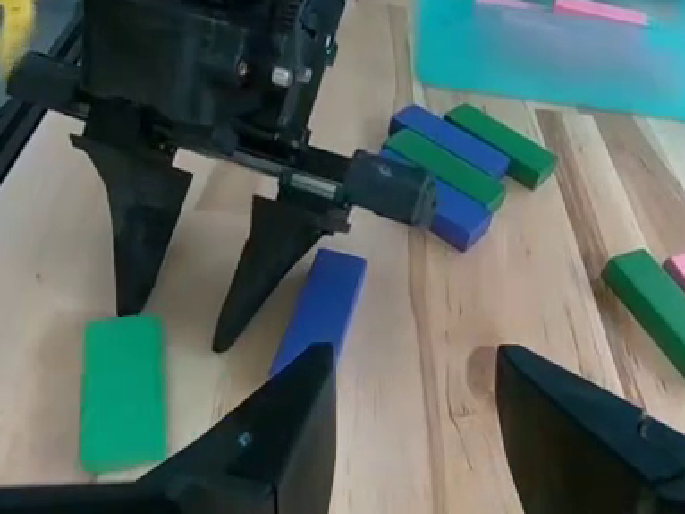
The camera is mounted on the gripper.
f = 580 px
Of the blue-purple block near [462, 219] and the blue block near [326, 301], the object farther from the gripper's fingertips is the blue-purple block.
Side of the green block near [669, 314] the gripper is on (as seen in the image): left
